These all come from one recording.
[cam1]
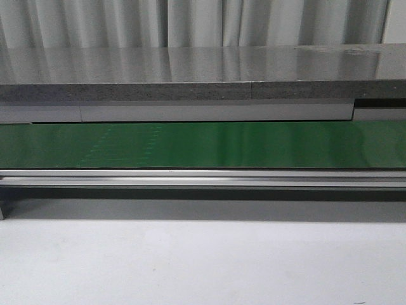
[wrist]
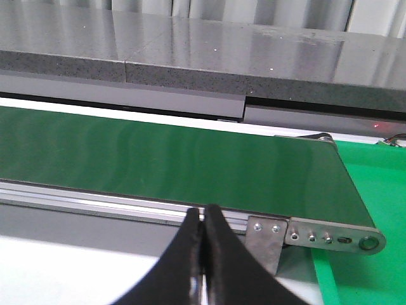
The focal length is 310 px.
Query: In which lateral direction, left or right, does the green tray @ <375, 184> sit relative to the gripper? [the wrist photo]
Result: Right.
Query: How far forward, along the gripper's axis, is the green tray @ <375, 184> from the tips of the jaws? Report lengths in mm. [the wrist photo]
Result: It's 304 mm.
